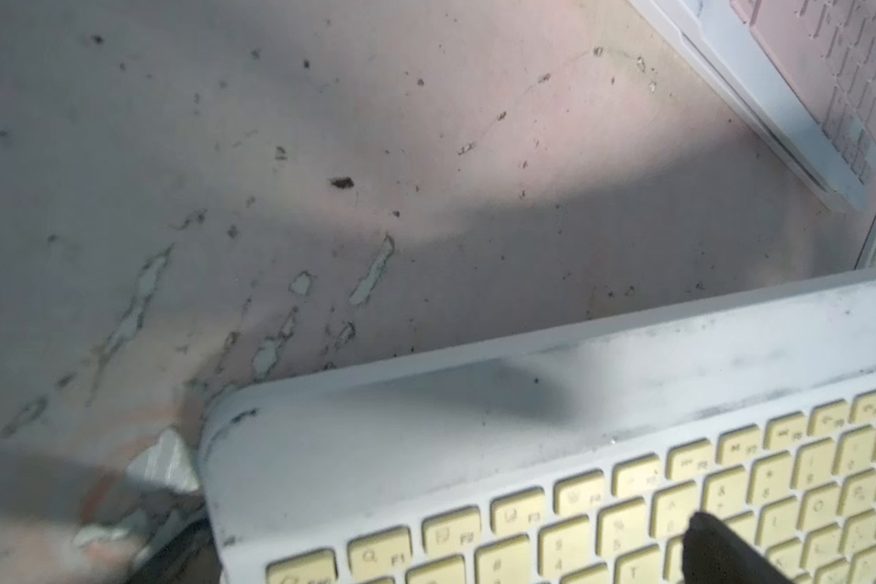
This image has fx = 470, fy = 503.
> What advance is still needed to bring the fingertips level with the white keyboard near (x=464, y=495)?
Approximately 0.4 inches.
> My fingers vs the white keyboard near (x=464, y=495): how far apart, left to right?
0.1 inches to the right.
